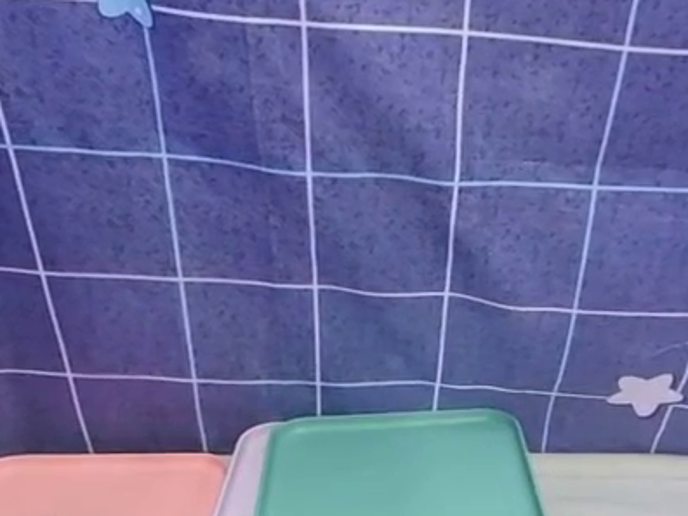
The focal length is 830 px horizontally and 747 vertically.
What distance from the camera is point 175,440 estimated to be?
2.520 ft

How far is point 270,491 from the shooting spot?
64.6cm

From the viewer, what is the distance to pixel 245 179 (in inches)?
24.47

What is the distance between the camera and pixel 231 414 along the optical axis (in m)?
0.753

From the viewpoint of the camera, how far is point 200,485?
724mm

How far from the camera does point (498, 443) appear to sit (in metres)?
0.690

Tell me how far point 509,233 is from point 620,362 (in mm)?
166

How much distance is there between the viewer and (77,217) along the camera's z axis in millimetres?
662

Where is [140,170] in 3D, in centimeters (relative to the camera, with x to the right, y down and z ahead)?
(-14.3, -6.6, 63.3)

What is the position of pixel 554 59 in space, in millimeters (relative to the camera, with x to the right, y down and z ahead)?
(141, -145, 559)

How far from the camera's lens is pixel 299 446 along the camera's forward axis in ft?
2.302

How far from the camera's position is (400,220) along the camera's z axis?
2.039ft

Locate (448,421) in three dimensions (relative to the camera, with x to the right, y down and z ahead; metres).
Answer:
(0.093, 0.162, 0.726)
